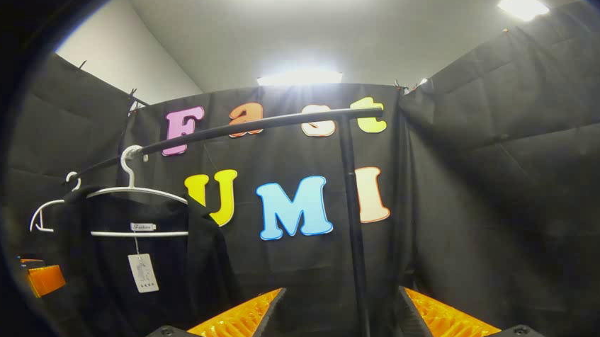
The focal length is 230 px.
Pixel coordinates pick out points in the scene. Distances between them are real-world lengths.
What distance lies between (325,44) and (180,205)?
2.941 metres

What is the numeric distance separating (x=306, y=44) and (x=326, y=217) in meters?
2.657

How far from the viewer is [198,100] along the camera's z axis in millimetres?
1290

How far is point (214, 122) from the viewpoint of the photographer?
4.070ft

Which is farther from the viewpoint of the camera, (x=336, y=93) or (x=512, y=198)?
(x=336, y=93)

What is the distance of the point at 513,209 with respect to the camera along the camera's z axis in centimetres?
45.0

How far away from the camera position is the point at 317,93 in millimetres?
1375

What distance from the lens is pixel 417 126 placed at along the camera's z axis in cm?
107.7

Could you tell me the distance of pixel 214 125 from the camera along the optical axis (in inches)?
48.50

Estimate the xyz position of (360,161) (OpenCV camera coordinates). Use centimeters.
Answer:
(30.5, -4.6, 112.6)

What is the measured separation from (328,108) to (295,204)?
0.681 metres

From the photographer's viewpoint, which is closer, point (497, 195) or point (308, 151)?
point (497, 195)

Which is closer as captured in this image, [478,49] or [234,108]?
[478,49]

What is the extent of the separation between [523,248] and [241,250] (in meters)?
1.115

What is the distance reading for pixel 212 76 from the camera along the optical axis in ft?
10.785

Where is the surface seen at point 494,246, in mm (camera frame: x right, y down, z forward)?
(632, 276, 499)

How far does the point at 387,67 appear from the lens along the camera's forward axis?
281.2 cm

